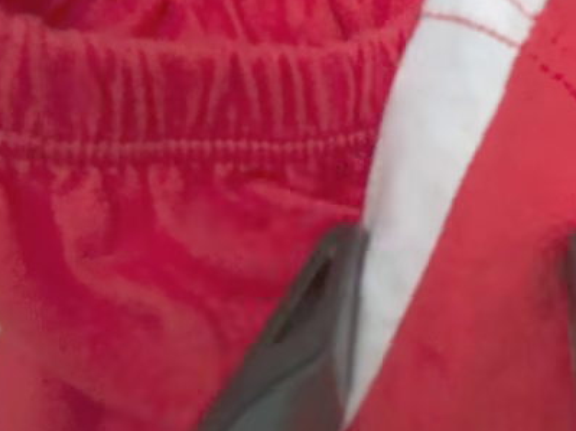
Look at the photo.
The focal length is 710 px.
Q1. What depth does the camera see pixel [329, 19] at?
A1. Around 12.7 centimeters.

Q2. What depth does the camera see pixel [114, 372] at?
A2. Around 10.7 centimeters.

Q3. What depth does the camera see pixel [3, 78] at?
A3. Around 10.7 centimeters.

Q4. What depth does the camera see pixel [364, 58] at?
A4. Around 10.8 centimeters.

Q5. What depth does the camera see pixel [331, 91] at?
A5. Around 10.8 centimeters.

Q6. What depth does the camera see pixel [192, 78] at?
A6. Around 10.7 centimeters.

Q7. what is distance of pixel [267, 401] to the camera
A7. Around 8.0 centimeters.

